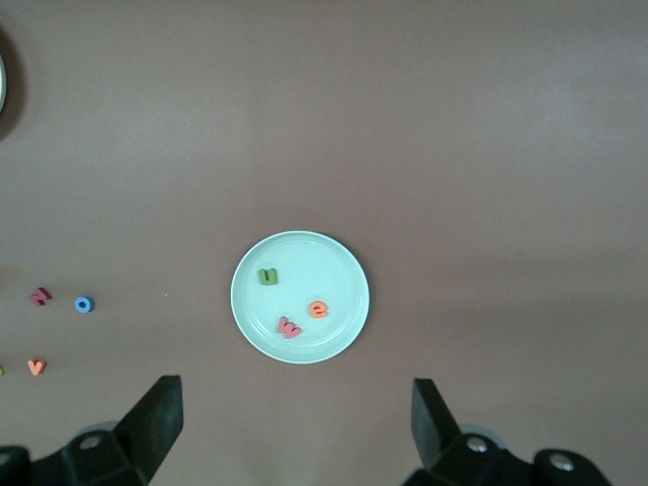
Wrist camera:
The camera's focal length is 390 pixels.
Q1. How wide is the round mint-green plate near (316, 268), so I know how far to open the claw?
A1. 19.8 cm

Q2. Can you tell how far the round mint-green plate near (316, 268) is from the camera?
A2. 57.0 cm

